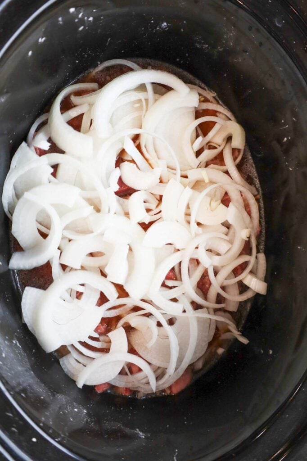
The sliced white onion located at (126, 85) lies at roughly 0.418 m from the camera.
